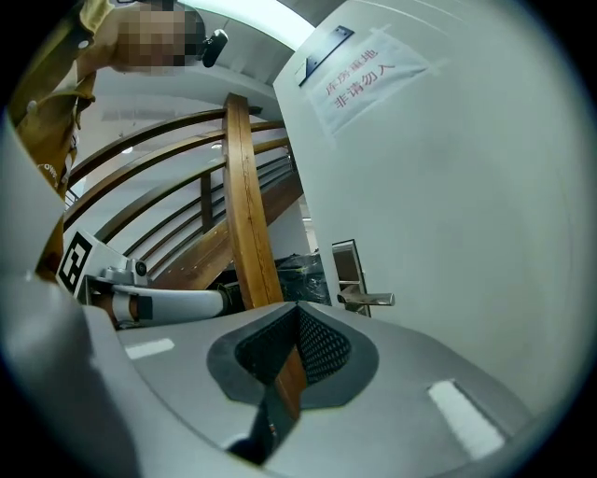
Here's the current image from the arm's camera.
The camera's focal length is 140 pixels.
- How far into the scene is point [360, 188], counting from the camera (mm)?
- 287 mm
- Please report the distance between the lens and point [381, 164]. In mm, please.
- 242 mm
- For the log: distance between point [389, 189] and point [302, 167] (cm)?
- 27.5 cm
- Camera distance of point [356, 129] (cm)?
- 26.5 cm
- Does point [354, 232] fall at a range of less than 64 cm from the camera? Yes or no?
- yes
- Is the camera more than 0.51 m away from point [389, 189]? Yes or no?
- no
